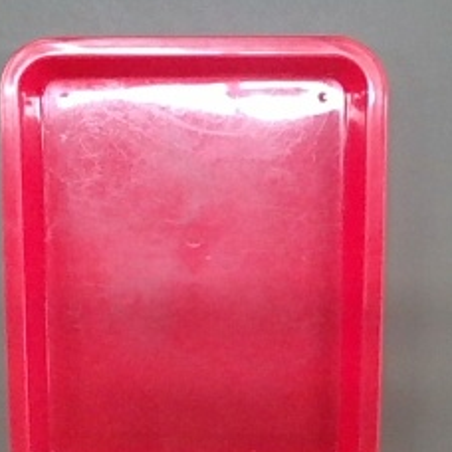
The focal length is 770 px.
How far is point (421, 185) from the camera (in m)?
0.555
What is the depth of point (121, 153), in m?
0.555
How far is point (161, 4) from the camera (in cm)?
54.4
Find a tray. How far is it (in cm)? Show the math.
Location: (193, 268)
Endpoints: (4, 272), (383, 272)
Span in pixels = 383 - 4 = 379 px
Real span: about 26.5 cm
Depth = focal length * real span / span in pixels = 770 * 26.5 / 379 = 53.8 cm
